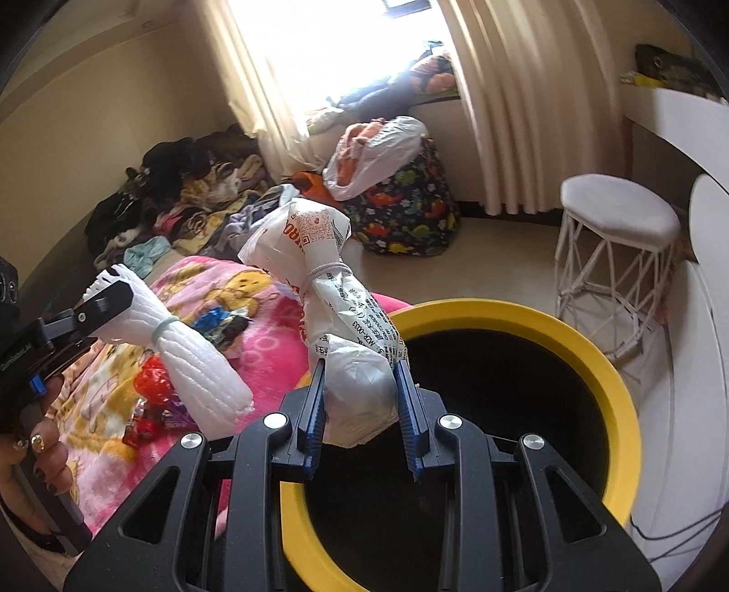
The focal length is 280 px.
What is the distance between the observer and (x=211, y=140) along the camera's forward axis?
4.977 ft

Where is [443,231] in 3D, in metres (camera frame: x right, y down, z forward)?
(0.360, -0.304, 1.190)

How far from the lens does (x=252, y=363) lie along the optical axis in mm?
320

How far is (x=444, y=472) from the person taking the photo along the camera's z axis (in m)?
0.062

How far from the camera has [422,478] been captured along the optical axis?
6.3 cm

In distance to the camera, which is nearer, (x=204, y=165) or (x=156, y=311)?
(x=156, y=311)

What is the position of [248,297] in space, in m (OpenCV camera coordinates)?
(-0.187, -0.003, 0.436)

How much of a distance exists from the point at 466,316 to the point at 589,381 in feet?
0.418

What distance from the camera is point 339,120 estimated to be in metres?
1.415

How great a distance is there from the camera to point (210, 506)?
51 millimetres

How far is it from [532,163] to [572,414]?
1.092 meters

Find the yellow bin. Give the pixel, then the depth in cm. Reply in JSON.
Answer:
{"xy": [592, 359], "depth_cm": 16.3}

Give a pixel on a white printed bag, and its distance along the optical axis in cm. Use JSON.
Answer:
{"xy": [346, 328], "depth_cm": 12.4}

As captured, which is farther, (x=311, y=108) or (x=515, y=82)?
(x=311, y=108)

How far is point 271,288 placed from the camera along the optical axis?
0.438 m

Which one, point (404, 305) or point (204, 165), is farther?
point (204, 165)

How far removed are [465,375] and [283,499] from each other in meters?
0.200

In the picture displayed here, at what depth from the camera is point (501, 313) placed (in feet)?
0.746

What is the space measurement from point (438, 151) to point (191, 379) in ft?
4.508
